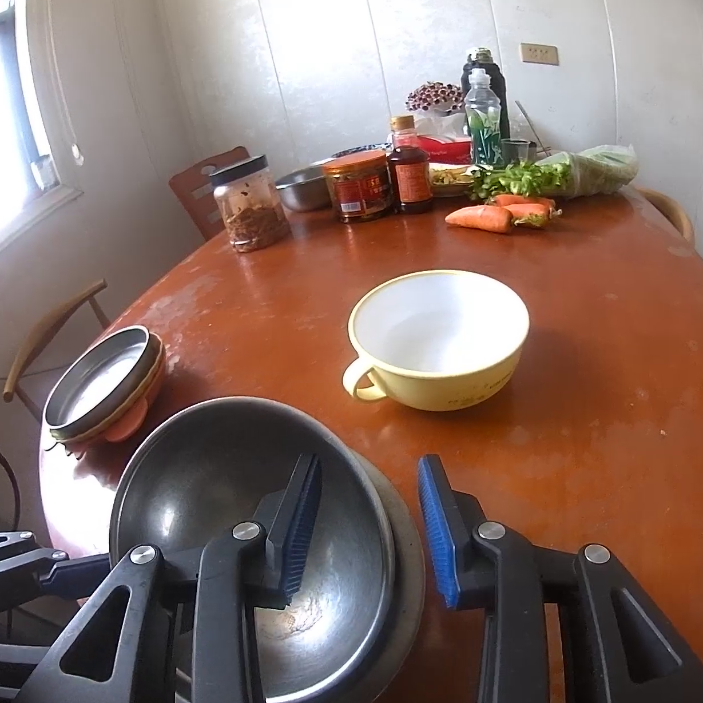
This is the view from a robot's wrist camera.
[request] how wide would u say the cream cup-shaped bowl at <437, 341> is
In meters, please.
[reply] Maybe 0.103 meters.
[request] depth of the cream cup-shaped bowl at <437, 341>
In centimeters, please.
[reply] Close to 25.3 centimeters.
